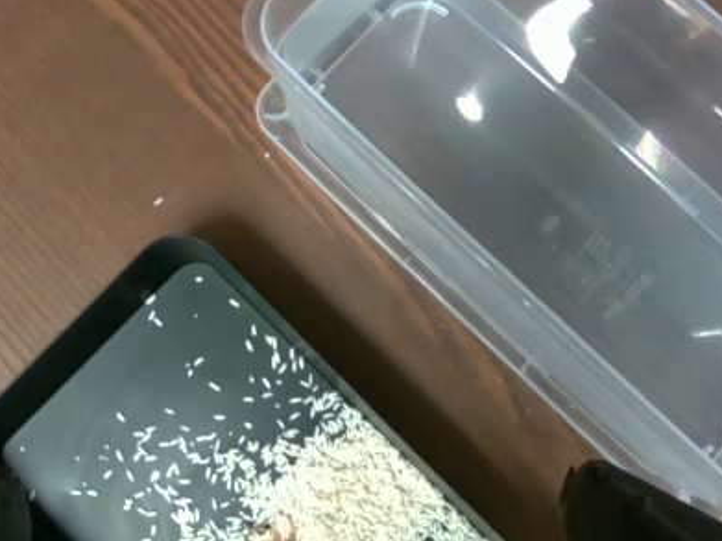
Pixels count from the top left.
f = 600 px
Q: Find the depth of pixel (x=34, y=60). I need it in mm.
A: 335 millimetres.
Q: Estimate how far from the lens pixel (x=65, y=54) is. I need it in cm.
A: 33.6 centimetres.
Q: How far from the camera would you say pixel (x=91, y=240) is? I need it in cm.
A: 32.6 centimetres.
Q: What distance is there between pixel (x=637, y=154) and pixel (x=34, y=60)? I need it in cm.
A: 34.9 centimetres.
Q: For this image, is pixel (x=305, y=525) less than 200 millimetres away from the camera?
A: No.
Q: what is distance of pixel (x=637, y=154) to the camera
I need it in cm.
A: 35.1 centimetres.
